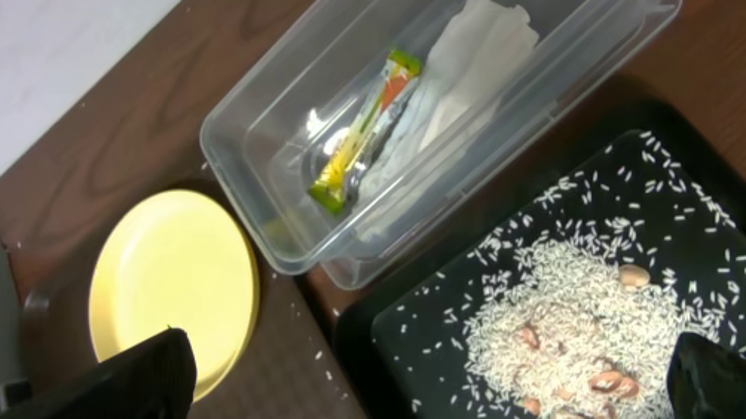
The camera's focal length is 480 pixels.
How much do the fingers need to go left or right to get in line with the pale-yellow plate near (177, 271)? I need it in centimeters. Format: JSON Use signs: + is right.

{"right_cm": -22.7}

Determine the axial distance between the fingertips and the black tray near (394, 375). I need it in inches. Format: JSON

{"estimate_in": 7.8}

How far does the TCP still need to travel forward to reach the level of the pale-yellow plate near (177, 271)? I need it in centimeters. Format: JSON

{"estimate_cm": 29.6}

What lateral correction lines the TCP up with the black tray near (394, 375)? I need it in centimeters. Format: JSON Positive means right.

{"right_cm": -2.4}

